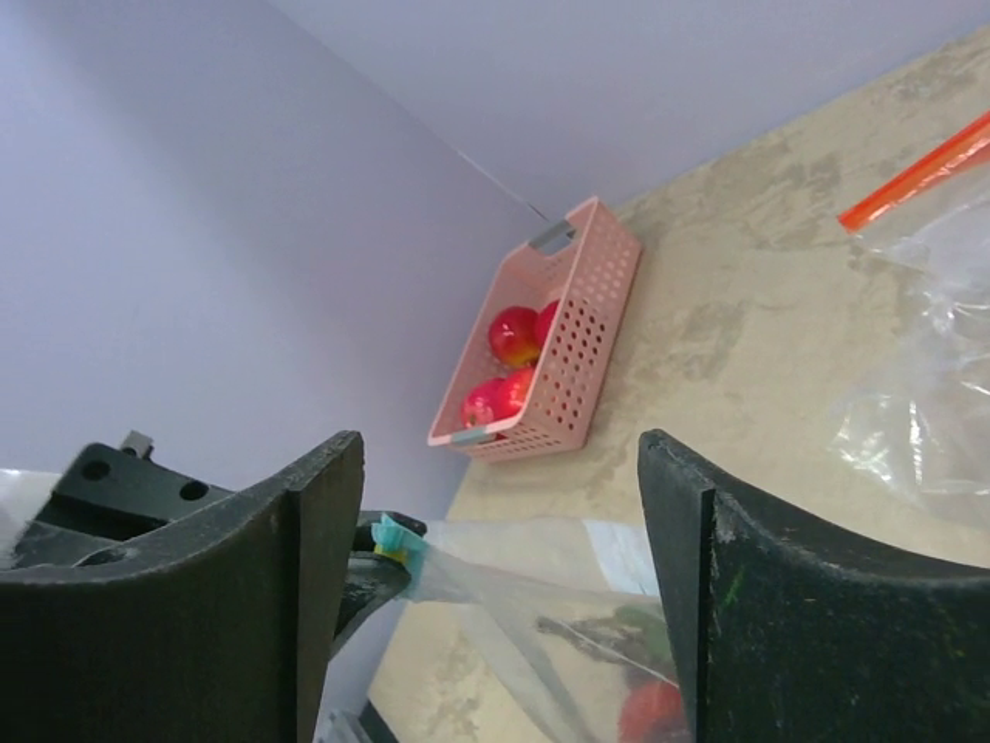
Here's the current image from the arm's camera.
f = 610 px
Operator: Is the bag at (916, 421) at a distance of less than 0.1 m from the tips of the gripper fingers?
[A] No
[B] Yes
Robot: [A] No
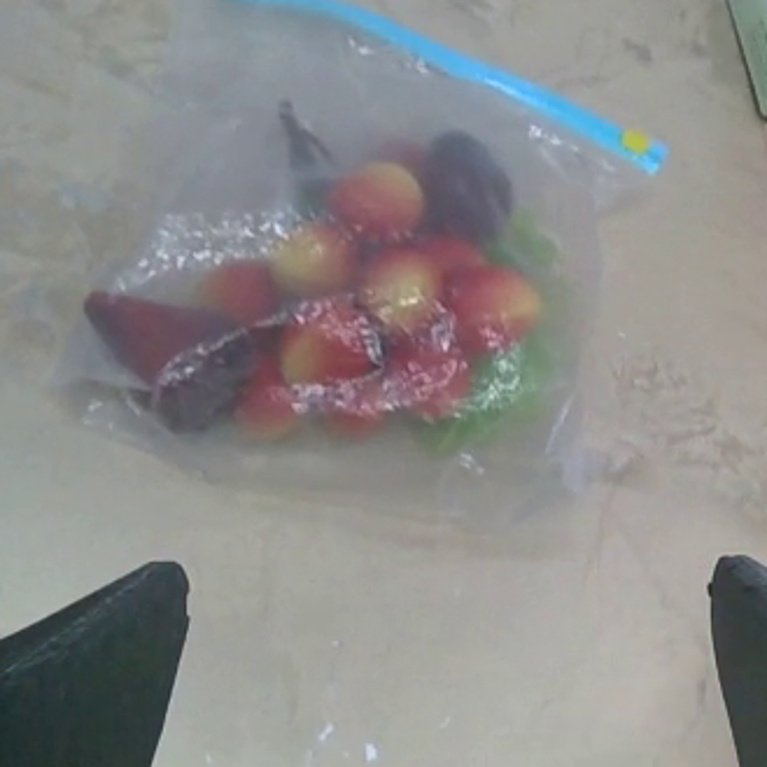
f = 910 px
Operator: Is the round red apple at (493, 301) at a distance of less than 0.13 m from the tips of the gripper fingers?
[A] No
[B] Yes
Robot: [A] No
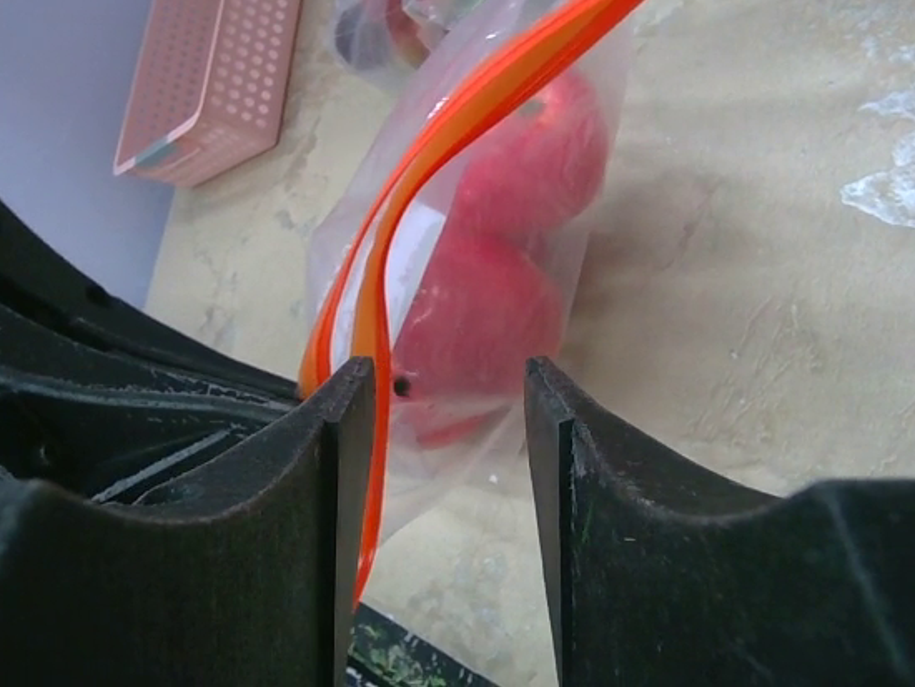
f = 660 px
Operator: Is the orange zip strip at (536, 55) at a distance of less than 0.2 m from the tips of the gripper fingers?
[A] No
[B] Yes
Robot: [B] Yes
